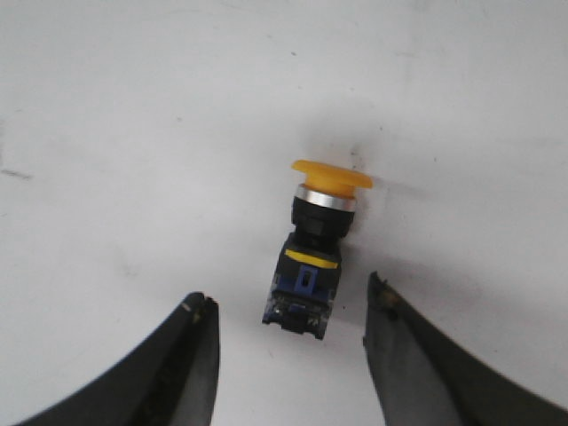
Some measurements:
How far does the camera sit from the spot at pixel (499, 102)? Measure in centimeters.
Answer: 21.2
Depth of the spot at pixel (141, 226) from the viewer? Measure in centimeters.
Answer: 23.1
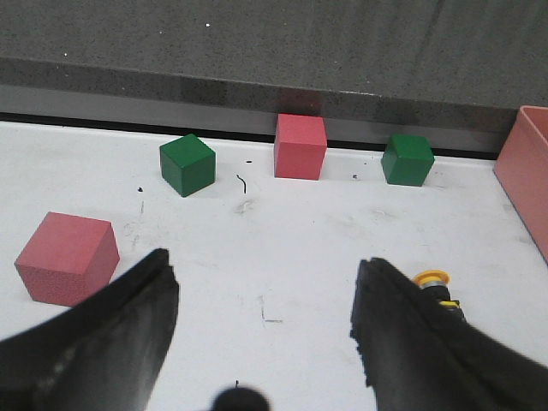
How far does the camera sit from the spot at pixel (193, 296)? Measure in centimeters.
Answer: 41.4
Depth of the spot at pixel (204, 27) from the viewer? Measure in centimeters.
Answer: 62.6
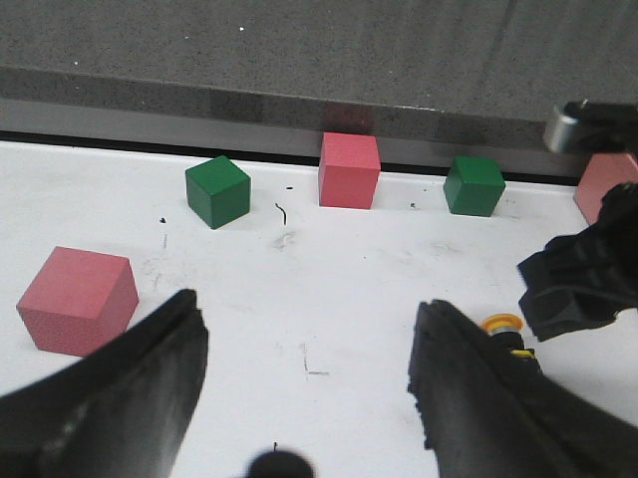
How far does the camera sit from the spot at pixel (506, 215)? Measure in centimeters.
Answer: 57.9
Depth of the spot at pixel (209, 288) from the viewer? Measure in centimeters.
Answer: 45.3
